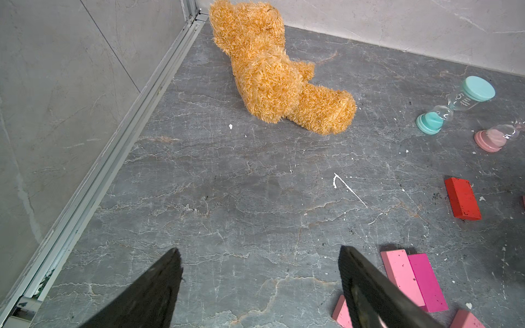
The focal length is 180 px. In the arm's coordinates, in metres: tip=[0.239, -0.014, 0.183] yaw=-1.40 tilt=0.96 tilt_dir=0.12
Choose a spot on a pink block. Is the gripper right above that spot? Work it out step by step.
Pink block: at (420, 263)
Where the gripper would land: (254, 261)
Offset right in the image ≈ 0.223 m
Offset up in the image ≈ -0.005 m
Image right, in the arm's axes = (cos(yaw), sin(yaw)) = (cos(-1.40), sin(-1.40)) = (0.170, -0.985)
Image up, in the arm's axes = (-sin(yaw), cos(yaw)) = (0.985, 0.170)
Move = offset right × image right + offset up × image up = 0.223 × (0.170, -0.985) + (-0.005) × (0.985, 0.170) = (0.033, -0.221) m
Target = tip + move = (0.239, -0.014) + (0.033, -0.221) = (0.272, -0.235) m
Distance to move = √(0.033² + (-0.221)²) = 0.223 m
Lined up (within 0.02 m)? 0.223 ≥ 0.02, so no
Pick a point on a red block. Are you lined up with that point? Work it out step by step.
Red block: at (462, 197)
Where the gripper would land: (254, 261)
Offset right in the image ≈ 0.327 m
Offset up in the image ≈ 0.081 m
Image right, in the arm's axes = (cos(yaw), sin(yaw)) = (cos(-1.40), sin(-1.40)) = (0.170, -0.985)
Image up, in the arm's axes = (-sin(yaw), cos(yaw)) = (0.985, 0.170)
Move = offset right × image right + offset up × image up = 0.327 × (0.170, -0.985) + 0.081 × (0.985, 0.170) = (0.135, -0.308) m
Target = tip + move = (0.239, -0.014) + (0.135, -0.308) = (0.374, -0.322) m
Distance to move = √(0.135² + (-0.308)²) = 0.336 m
Lined up (within 0.02 m)? 0.336 ≥ 0.02, so no
